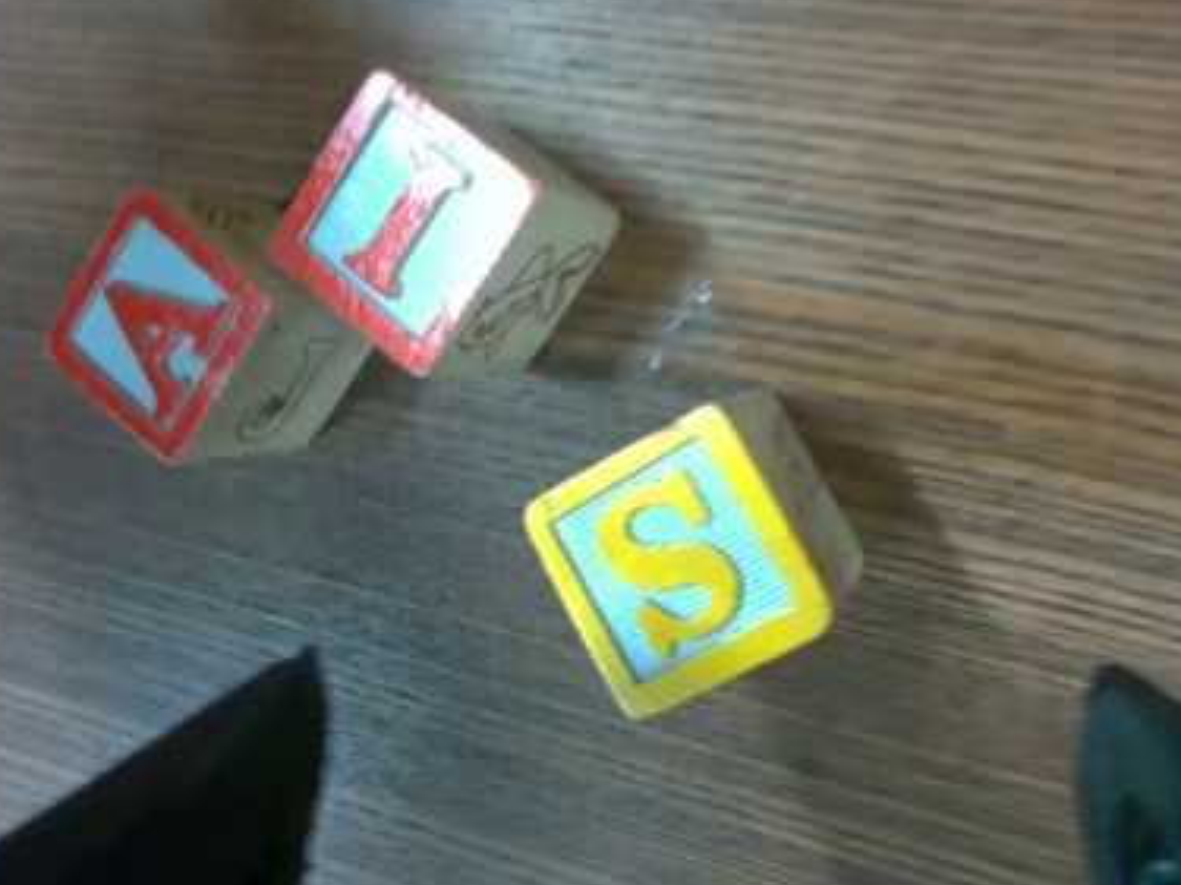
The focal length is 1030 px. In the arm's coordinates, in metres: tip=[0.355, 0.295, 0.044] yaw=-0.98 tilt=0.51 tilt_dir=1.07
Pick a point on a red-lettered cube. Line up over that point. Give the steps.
Red-lettered cube: at (196, 341)
Going straight down, the gripper lands at: (754, 645)
Offset right in the picture ≈ -0.078 m
Offset up in the picture ≈ 0.036 m
Picture right, in the arm's axes = (cos(yaw), sin(yaw)) = (cos(-0.98), sin(-0.98)) = (0.557, -0.830)
Picture up, in the arm's axes = (-sin(yaw), cos(yaw)) = (0.830, 0.557)
Move = offset right * picture right + offset up * picture up = -0.078 * (0.557, -0.830) + 0.036 * (0.830, 0.557) = (-0.014, 0.085) m
Target = tip + move = (0.355, 0.295) + (-0.014, 0.085) = (0.341, 0.380) m
Distance to move = sqrt((-0.014)^2 + 0.085^2) = 0.086 m
Lined up already (within 0.02 m)? 0.086 >= 0.02, so no
